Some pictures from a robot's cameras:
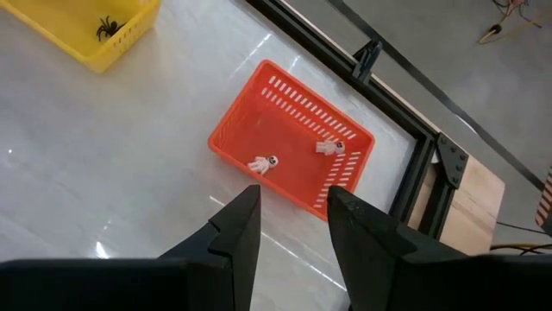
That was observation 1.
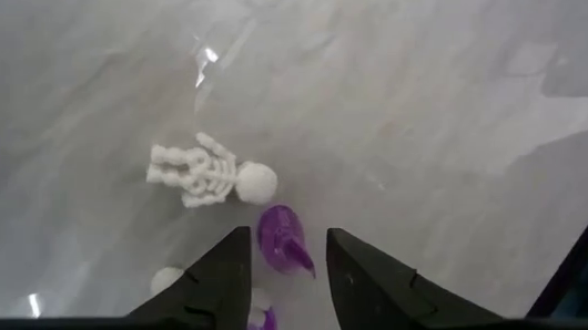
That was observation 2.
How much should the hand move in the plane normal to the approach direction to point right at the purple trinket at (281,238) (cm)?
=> 0.3 to the left / 0.2 up
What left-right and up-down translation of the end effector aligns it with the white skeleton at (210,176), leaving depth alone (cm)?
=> 2.3 to the left / 2.4 up
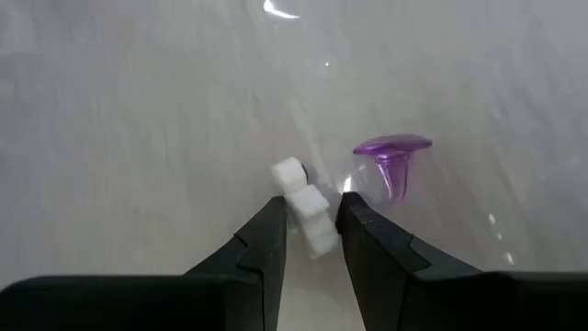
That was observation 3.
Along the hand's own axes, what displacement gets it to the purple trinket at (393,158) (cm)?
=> 1.9 to the right / 2.6 up / 1.2 back
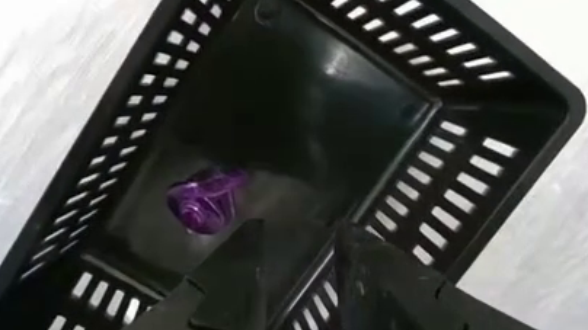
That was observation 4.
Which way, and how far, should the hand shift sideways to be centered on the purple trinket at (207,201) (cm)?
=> 3.0 to the left
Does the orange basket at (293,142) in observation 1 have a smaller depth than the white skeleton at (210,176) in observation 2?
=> No
